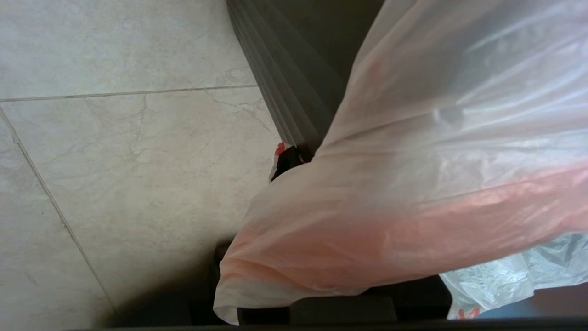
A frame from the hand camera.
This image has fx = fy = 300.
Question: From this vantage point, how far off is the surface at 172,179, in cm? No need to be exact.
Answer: Roughly 39 cm

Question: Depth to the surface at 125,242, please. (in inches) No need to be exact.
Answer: Roughly 17 in

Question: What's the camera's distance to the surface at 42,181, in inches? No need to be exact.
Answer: Roughly 13 in

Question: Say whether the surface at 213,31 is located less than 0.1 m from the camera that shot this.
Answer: No

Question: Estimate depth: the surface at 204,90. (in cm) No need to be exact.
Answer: Roughly 33 cm

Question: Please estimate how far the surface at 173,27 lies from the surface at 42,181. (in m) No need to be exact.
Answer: Roughly 0.23 m

